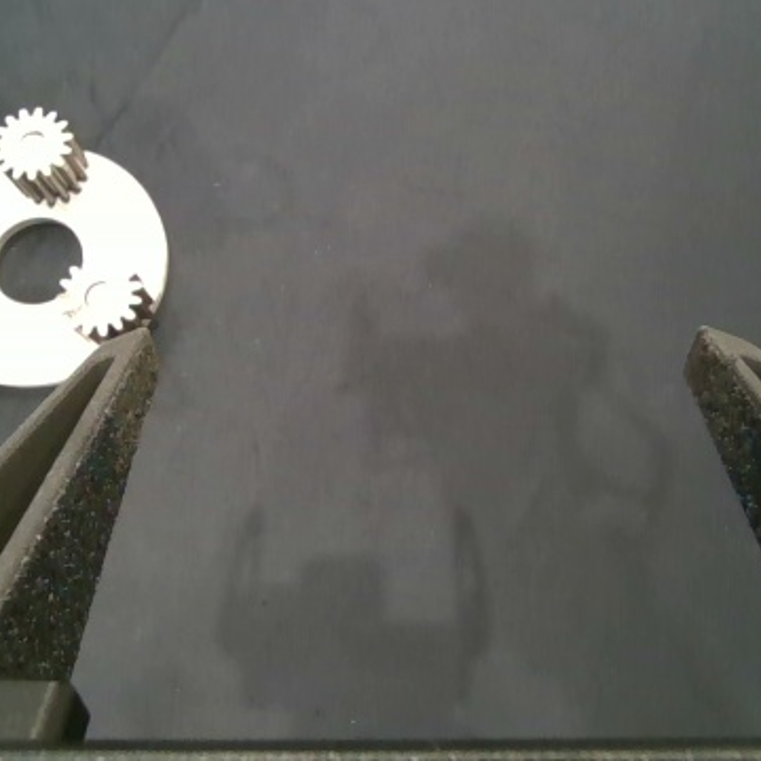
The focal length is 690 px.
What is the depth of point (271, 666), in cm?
33.2
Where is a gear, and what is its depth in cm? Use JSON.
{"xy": [36, 151], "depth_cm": 35.4}
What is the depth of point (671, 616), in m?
0.34
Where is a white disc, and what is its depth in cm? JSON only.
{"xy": [13, 341], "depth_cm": 36.0}
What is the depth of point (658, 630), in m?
0.34
